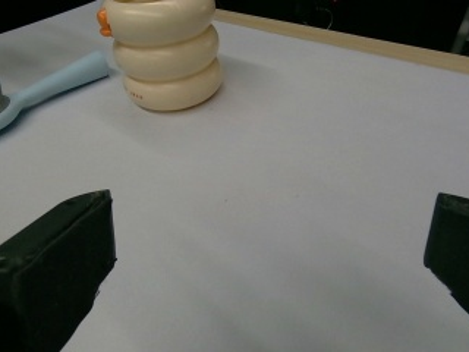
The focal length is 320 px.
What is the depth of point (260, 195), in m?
0.230
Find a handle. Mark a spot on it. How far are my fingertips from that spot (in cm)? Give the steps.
Where the fingertips would meet: at (262, 194), depth ≈ 11.2 cm
Handle: at (85, 69), depth ≈ 36.3 cm
Ahead = object depth - fingertip depth = 36.3 - 11.2 = 25.1 cm
Right of the fingertips ≈ -18.2 cm
Down from the fingertips ≈ -12.8 cm
Distance = √(ahead² + right² + down²) = √(25.1² + (-18.2)² + (-12.8)²) = 33.5 cm
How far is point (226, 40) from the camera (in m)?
0.439
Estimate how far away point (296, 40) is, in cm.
42.1
